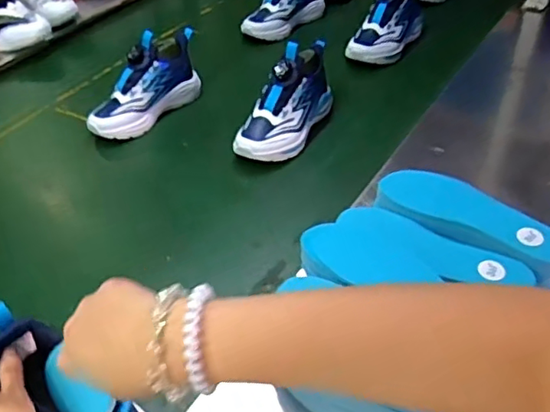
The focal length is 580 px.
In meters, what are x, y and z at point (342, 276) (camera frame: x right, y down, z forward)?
(0.064, 0.068, 0.554)

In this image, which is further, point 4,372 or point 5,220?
point 5,220

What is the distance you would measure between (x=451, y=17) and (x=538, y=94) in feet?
1.332

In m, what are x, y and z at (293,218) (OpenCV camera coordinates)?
(0.025, 0.018, 0.788)

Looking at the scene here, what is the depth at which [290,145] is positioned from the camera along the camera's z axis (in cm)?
87.7

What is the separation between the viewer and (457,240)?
2.070 feet

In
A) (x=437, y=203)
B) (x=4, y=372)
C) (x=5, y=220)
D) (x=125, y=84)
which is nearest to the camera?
(x=4, y=372)

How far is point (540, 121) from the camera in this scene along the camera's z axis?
144.7 cm

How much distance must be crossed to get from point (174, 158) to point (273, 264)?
27.9 cm

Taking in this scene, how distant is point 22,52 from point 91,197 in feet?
1.544

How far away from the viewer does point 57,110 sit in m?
1.006

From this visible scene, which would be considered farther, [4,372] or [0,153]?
[0,153]

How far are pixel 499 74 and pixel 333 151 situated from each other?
1.889 feet

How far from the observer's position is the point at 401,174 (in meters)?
0.680

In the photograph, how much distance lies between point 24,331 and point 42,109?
0.616m

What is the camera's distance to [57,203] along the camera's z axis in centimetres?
83.6

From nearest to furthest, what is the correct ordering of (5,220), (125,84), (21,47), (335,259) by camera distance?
(335,259) → (5,220) → (125,84) → (21,47)

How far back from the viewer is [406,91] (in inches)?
38.82

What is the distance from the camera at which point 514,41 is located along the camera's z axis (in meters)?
1.208

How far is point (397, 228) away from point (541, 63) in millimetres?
960

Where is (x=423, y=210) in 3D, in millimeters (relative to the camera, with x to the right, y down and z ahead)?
(169, 5, 664)

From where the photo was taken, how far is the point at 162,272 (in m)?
0.724

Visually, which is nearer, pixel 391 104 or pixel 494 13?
pixel 391 104
